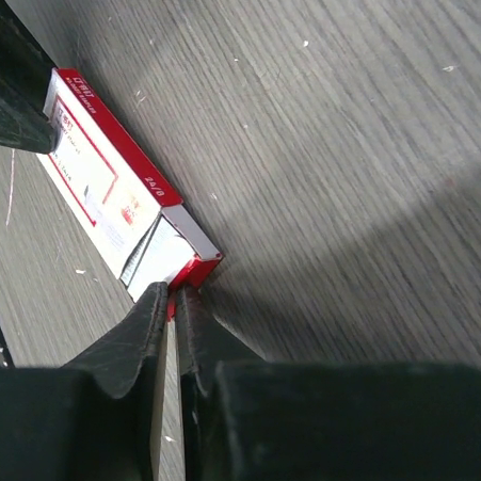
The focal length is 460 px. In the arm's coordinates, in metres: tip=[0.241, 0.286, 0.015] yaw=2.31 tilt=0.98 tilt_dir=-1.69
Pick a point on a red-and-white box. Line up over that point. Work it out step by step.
Red-and-white box: at (155, 245)
Where the gripper would land: (184, 287)
Gap right in the image ≈ -0.002 m
Gap up in the image ≈ 0.015 m
Image right, in the arm's axes = (cos(yaw), sin(yaw)) = (cos(2.31), sin(2.31)) = (-0.674, 0.739)
Image up, in the arm's axes = (-sin(yaw), cos(yaw)) = (-0.739, -0.674)
Move = gap right · image right + gap up · image up = -0.002 · (-0.674, 0.739) + 0.015 · (-0.739, -0.674) = (-0.010, -0.012) m
Goal = tip + move = (0.241, 0.286) + (-0.010, -0.012) = (0.231, 0.274) m
Length of the move = √((-0.010)² + (-0.012)²) = 0.016 m
Already lined up (within 0.02 m)? 0.016 < 0.02, so yes
